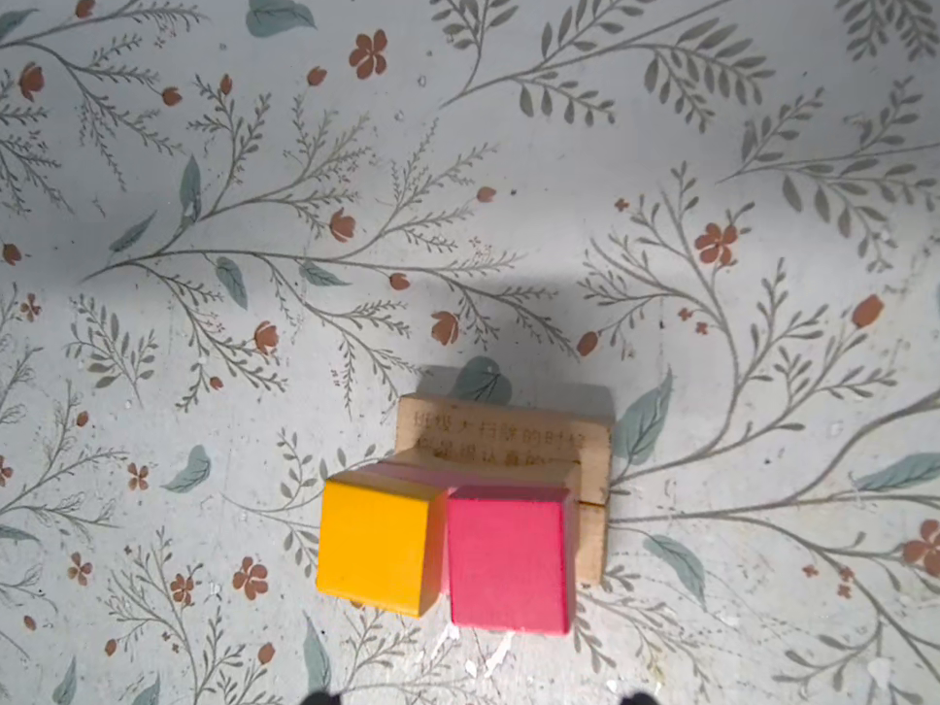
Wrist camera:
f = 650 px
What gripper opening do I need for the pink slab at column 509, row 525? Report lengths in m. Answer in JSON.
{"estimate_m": 0.031}

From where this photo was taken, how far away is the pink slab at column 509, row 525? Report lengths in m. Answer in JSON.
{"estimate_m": 0.158}

